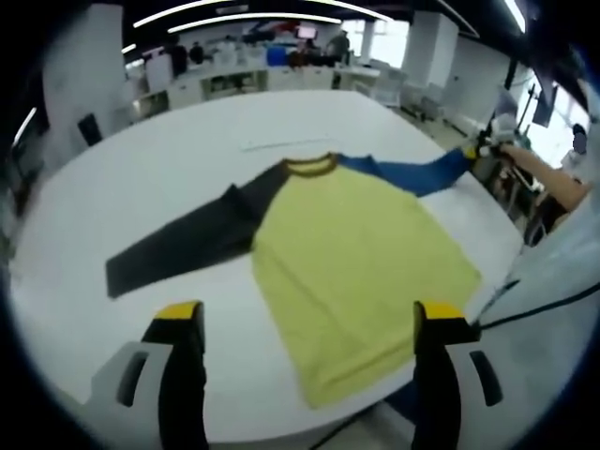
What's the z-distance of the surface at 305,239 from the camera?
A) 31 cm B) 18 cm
A) 31 cm

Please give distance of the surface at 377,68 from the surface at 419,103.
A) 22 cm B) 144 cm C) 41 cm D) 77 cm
B) 144 cm

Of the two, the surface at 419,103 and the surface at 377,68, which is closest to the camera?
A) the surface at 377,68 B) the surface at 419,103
B) the surface at 419,103

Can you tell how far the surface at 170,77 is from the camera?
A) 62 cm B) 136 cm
B) 136 cm

